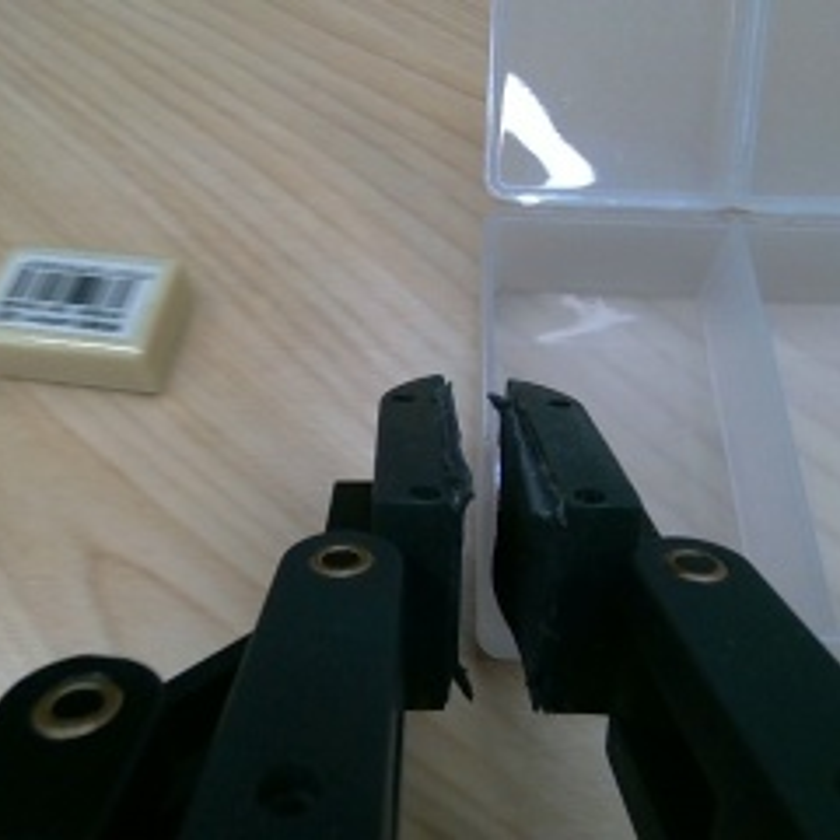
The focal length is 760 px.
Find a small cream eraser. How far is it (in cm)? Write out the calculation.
Position in the image: (82, 316)
Opposite edges: (69, 384), (82, 252)
Size in the image = √((82 − 69)² + (384 − 252)²) = 133 px
Actual size ≈ 2.3 cm
Depth = focal length × actual size / size in the image = 760 × 2.3 / 133 = 13.1 cm
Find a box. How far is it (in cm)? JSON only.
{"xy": [824, 236], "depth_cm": 12.4}
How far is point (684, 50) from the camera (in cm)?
12.1
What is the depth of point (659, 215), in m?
0.130
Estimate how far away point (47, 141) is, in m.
0.169
